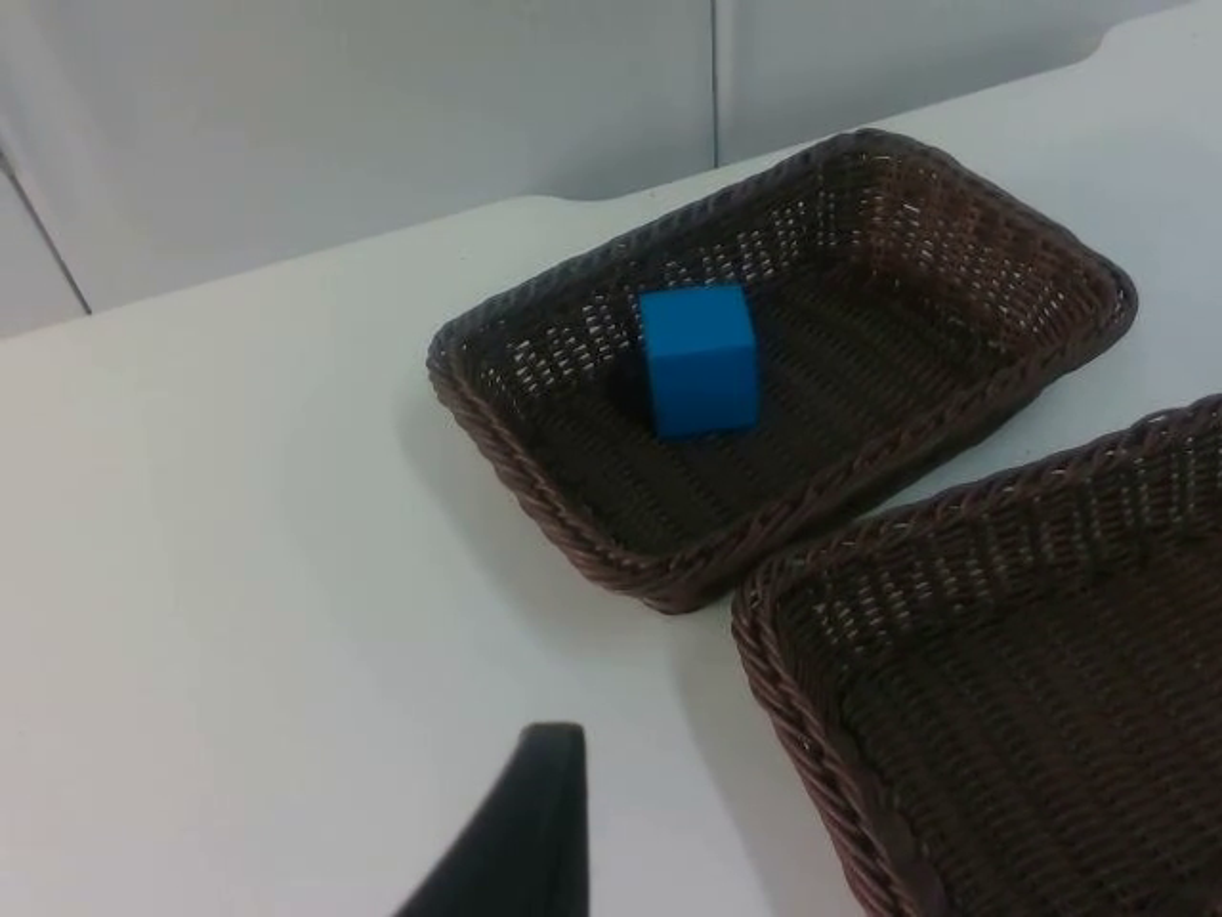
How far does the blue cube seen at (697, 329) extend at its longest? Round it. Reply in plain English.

Taking its longest dimension, the blue cube seen at (697, 329) measures about 3 inches.

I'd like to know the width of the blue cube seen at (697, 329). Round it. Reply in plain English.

The real width of the blue cube seen at (697, 329) is roughly 2 inches.

